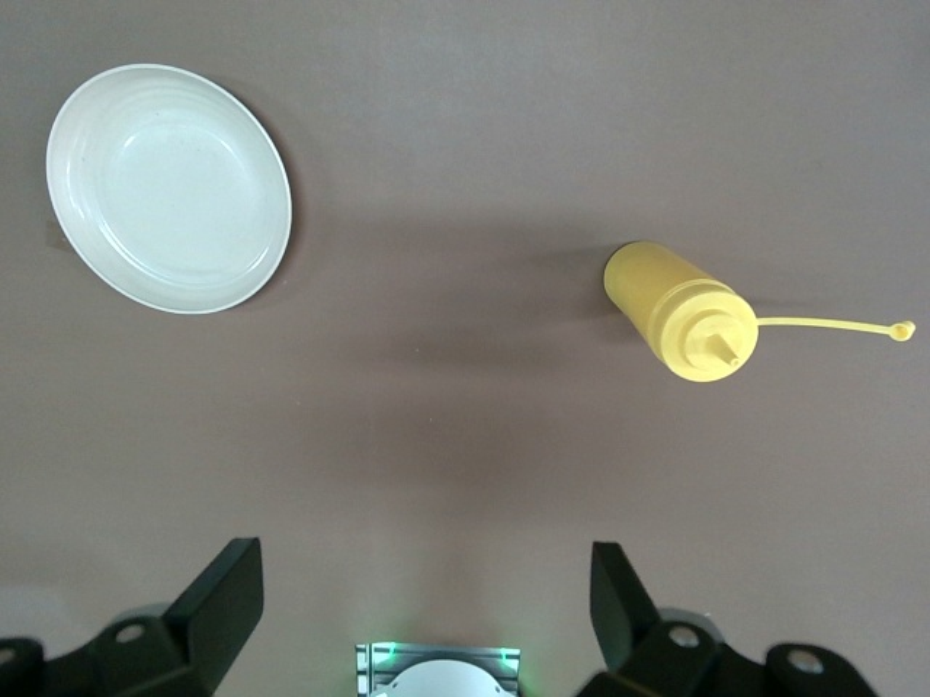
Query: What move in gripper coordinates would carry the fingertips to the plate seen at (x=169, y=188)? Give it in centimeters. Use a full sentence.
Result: The fingertips will meet the plate seen at (x=169, y=188) after a gripper-frame move of 24.0 centimeters to the left, 16.1 centimeters up and 33.3 centimeters forward.
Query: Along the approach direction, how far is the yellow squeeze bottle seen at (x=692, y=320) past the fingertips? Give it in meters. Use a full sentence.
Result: The along-axis distance from the fingertips to the yellow squeeze bottle seen at (x=692, y=320) works out to 0.187 meters.
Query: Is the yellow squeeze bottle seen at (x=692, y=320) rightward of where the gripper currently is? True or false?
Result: true
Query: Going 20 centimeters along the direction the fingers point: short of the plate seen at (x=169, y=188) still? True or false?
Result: true
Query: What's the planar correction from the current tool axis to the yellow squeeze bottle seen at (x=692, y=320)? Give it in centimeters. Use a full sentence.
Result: In the gripper frame, pointing the fingers straight at the yellow squeeze bottle seen at (x=692, y=320) calls for a shift of 15.0 centimeters to the right and 5.7 centimeters up.
